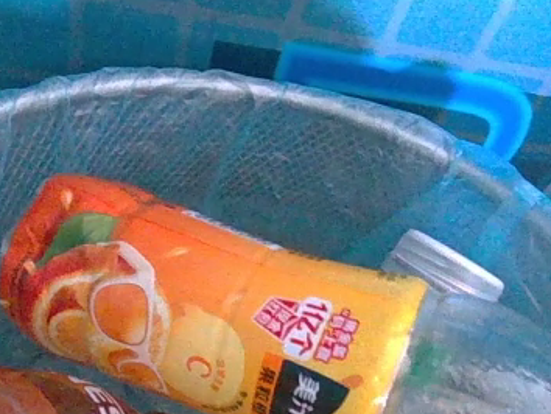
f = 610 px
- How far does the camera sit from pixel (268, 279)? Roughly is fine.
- 16 cm.
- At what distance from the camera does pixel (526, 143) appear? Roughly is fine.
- 28 cm.
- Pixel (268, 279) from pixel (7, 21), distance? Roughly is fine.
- 13 cm.
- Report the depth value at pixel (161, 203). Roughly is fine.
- 19 cm.
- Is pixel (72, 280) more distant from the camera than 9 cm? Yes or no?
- Yes.
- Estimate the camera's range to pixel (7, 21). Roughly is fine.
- 21 cm.
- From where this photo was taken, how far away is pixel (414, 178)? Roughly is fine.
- 23 cm.
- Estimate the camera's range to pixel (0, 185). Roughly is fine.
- 19 cm.
